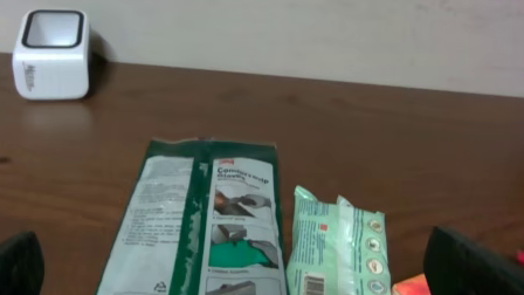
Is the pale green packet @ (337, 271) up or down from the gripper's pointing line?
down
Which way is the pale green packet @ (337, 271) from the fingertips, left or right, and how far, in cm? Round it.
right by 8
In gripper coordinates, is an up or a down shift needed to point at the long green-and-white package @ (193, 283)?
down
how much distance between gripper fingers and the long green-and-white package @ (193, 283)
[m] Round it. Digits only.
0.18
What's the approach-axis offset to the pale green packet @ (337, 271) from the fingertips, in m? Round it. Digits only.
0.14
